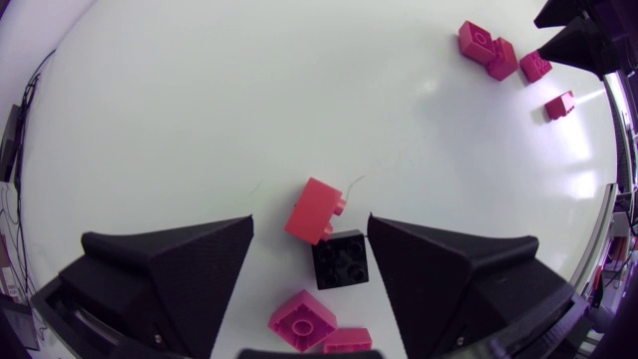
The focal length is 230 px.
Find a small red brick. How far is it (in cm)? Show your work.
Position in the image: (316, 210)
Edge pixels: (302, 240), (329, 185)
Span in the image = sqrt((329 - 302)**2 + (240 - 185)**2) = 61 px
Real span ~ 3.2 cm
Depth = focal length * real span / span in the image = 230 * 3.2 / 61 = 12.1 cm
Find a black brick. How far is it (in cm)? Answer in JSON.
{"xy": [342, 261], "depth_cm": 12.0}
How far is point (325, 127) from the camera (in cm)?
15.3
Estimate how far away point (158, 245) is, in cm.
5.3
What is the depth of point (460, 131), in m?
0.150
